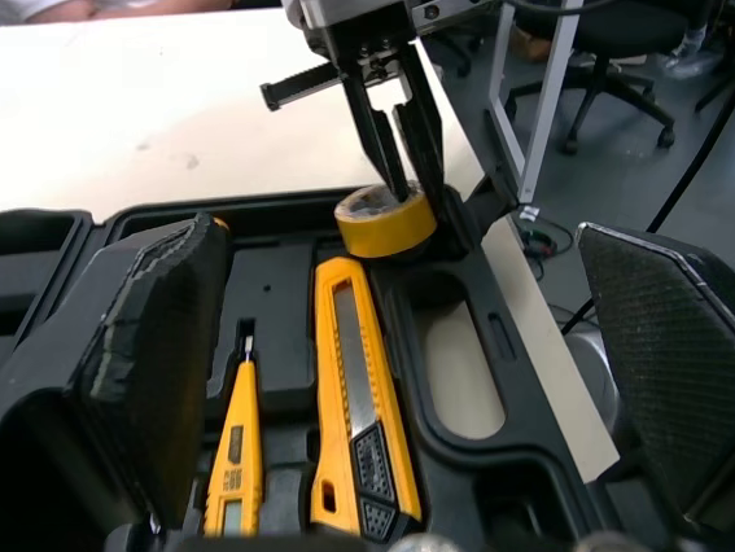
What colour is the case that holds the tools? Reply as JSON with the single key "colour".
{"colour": "black"}

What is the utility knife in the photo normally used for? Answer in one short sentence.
It is used for cutting things such as cardboard, paper or packaging.

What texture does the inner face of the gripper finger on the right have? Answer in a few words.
A fine, bumpy grid texture

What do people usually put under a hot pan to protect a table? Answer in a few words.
A trivet or heatproof mat

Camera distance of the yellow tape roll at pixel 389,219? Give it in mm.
The yellow tape roll at pixel 389,219 appears at a camera distance of 229 millimeters.

